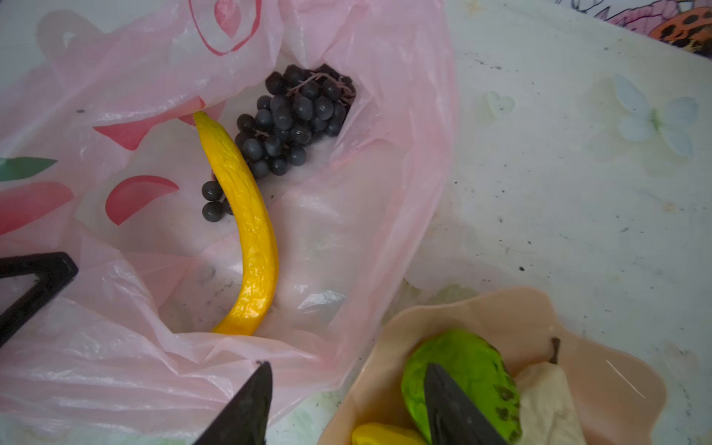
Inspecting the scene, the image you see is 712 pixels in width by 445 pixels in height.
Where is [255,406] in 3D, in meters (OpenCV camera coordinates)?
(-0.027, 0.047, 0.074)

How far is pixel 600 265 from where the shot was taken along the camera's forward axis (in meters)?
0.257

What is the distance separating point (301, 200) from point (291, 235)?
0.036 meters

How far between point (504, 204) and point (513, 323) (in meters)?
0.126

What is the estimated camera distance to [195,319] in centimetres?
22.9

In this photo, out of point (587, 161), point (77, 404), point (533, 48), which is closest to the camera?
point (77, 404)

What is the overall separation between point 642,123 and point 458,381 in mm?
376

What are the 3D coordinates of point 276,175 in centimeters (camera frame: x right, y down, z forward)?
(-7.5, -5.8, 26.0)

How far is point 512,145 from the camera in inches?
11.07

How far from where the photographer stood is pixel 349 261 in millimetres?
246

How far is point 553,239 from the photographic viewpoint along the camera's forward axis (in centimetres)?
26.0

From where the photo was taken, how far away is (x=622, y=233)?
0.869 feet

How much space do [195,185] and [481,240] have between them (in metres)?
0.297

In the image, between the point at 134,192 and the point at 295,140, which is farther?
the point at 134,192

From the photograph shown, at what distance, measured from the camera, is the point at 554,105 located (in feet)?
0.967

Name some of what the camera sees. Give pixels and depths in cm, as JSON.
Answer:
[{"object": "green fruit", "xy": [462, 358], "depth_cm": 15.7}, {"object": "peach wavy-edged dish", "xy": [605, 375], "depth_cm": 18.2}, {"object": "yellow banana", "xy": [250, 231], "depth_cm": 20.6}, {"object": "cream pear", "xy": [547, 401], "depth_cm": 17.0}]

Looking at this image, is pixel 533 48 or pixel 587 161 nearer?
pixel 587 161

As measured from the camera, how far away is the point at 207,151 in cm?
21.1
